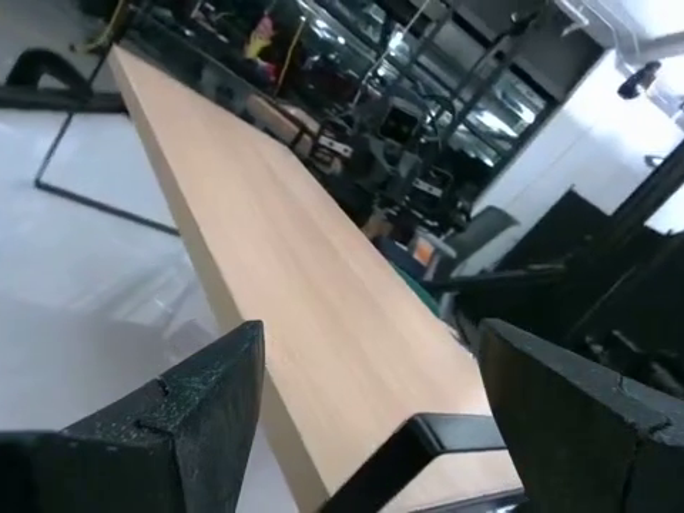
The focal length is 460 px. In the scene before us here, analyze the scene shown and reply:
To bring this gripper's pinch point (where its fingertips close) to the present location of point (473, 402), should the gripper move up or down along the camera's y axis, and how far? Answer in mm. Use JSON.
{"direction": "down", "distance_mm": 56}

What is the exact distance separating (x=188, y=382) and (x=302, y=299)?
0.439 feet

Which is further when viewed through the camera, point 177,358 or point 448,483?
point 177,358

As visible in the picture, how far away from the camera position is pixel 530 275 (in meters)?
0.781

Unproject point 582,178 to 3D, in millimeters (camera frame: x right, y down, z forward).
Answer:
(2296, -744, 4460)

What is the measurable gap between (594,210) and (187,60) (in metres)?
4.092

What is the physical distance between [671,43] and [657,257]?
2049mm

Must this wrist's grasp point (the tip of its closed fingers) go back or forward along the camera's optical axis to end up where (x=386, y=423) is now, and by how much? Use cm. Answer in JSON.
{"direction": "forward", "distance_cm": 5.6}

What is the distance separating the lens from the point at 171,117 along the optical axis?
31.2cm

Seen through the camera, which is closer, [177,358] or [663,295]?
[177,358]

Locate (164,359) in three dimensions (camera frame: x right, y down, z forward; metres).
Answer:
(-0.139, 0.081, 0.357)

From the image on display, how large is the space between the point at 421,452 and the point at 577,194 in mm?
4940

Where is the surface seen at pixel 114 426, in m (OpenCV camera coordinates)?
(-0.029, 0.022, 0.058)

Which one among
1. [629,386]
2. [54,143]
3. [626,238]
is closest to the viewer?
[629,386]

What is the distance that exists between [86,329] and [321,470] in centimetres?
27.1

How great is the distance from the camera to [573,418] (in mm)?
72

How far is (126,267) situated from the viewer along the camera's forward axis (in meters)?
0.421

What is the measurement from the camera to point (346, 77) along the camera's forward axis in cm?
448.9

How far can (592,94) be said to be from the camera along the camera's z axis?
436.3 cm

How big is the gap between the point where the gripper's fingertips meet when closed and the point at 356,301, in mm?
139

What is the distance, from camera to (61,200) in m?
0.440

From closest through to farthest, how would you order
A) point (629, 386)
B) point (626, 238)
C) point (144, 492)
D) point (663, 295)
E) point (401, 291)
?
point (144, 492), point (629, 386), point (401, 291), point (626, 238), point (663, 295)

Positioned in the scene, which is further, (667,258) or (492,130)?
(492,130)

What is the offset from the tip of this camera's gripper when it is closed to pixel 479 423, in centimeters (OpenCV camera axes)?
(3.1, 2.7, 1.9)

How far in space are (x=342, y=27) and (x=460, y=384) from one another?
15.390 feet

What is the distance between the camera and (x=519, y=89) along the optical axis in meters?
4.625

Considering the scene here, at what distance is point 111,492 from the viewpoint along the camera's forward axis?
4.4cm
